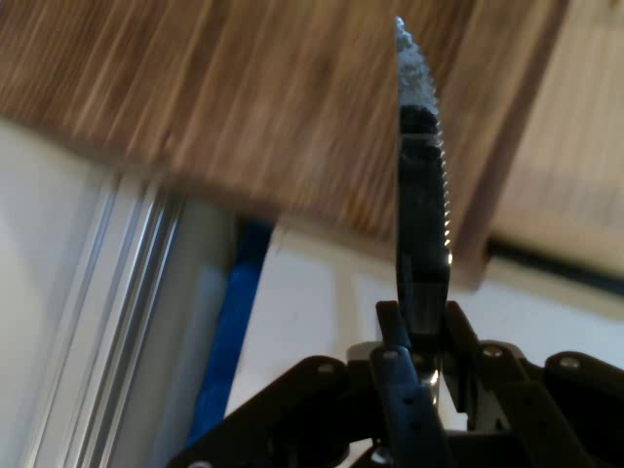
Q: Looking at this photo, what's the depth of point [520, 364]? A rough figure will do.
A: Roughly 134 millimetres
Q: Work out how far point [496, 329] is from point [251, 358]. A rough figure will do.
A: Roughly 196 millimetres
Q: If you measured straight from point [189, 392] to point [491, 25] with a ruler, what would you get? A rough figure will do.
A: Roughly 612 millimetres
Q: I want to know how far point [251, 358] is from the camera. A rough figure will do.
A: Roughly 489 millimetres
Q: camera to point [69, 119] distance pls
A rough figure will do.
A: Roughly 429 millimetres
